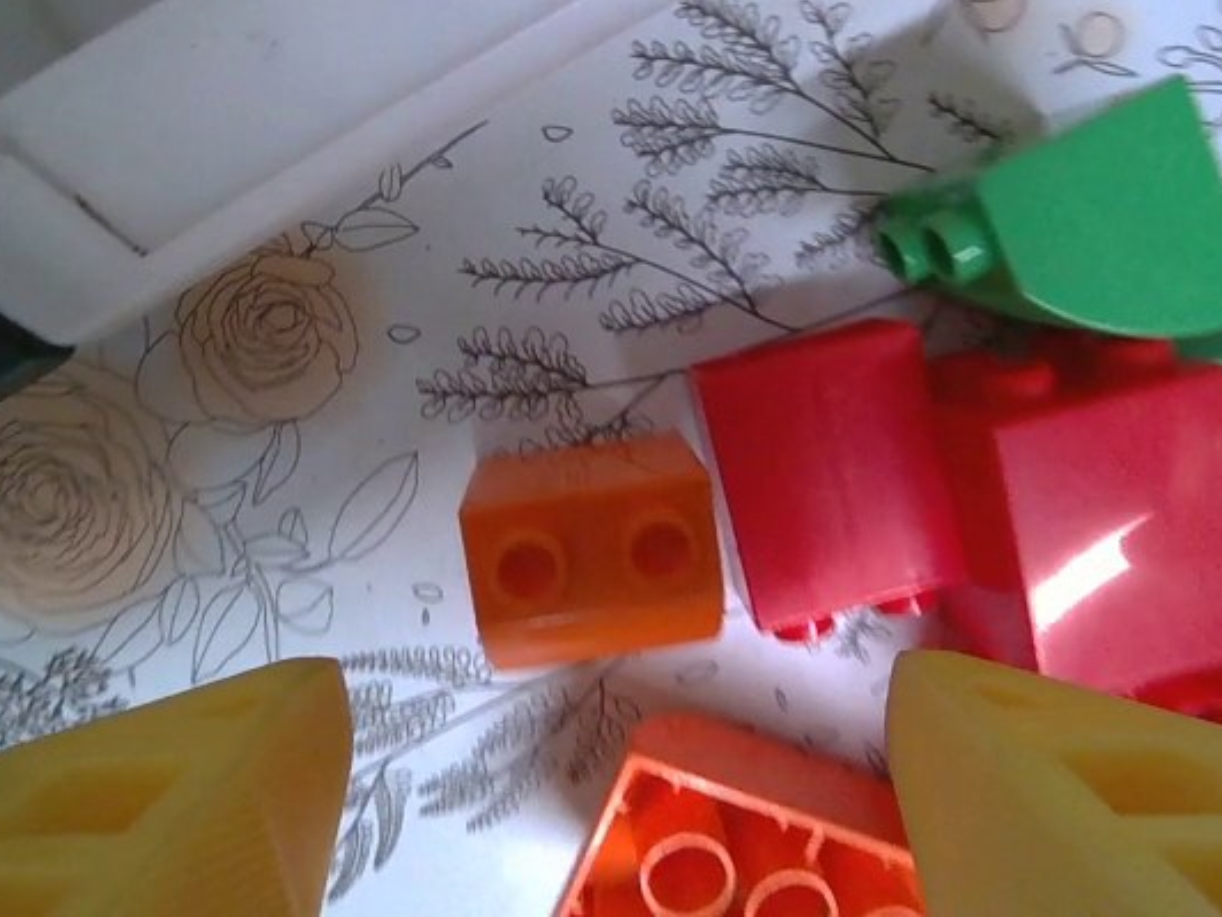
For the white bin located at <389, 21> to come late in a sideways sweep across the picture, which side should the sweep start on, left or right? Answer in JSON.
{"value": "right"}
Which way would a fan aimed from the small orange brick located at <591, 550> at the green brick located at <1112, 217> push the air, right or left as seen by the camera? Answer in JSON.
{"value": "right"}
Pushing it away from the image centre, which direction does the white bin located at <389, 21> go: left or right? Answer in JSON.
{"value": "left"}
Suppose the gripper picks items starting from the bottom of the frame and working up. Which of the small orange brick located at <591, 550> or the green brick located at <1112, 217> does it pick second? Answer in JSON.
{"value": "the green brick"}
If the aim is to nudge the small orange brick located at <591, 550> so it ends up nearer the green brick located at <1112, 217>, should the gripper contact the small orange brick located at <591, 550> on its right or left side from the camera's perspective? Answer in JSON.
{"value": "left"}
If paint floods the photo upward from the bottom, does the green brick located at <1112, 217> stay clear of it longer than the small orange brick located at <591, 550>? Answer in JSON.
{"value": "yes"}
